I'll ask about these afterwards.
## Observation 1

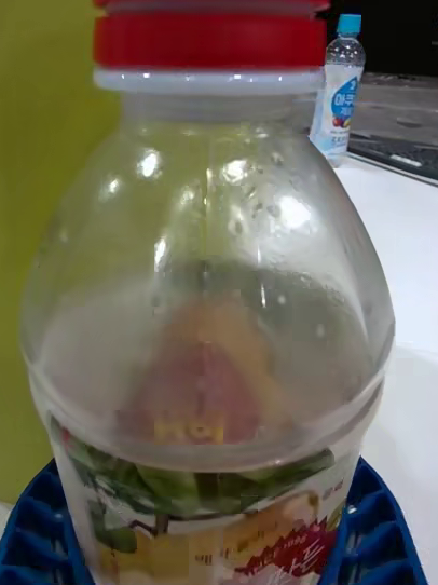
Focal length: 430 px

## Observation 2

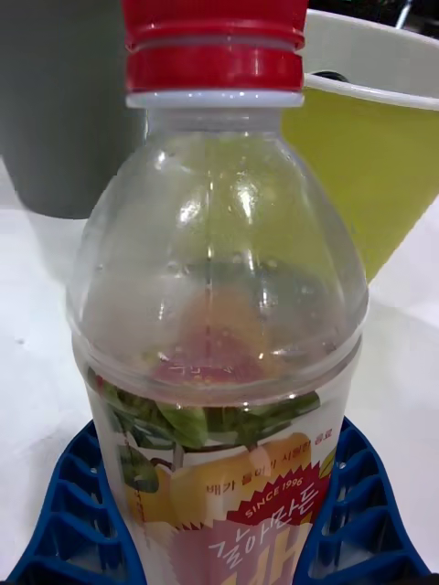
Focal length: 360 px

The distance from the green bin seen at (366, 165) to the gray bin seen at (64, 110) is eleven inches.
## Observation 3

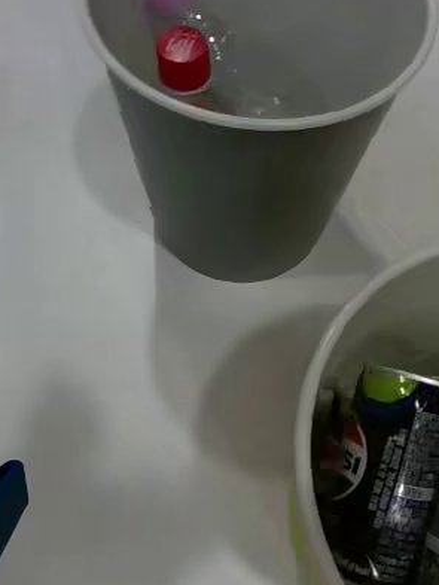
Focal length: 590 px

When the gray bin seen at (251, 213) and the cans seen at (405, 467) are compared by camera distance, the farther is the gray bin.
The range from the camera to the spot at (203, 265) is nineteen inches.
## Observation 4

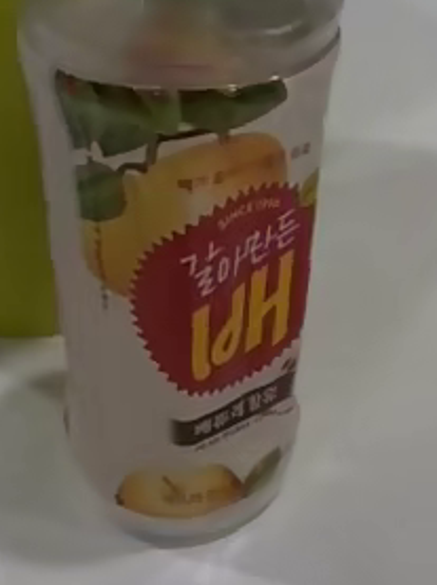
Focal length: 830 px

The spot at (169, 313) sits seven inches from the camera.
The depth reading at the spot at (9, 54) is eight inches.
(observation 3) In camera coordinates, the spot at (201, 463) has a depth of seventeen inches.
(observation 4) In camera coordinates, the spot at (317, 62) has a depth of six inches.
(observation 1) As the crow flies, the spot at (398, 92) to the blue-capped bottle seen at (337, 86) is one hundred eighty-six inches.
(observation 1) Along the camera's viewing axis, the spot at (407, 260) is seventeen inches out.
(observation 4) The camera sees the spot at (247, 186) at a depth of six inches.
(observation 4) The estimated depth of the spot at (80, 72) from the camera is six inches.
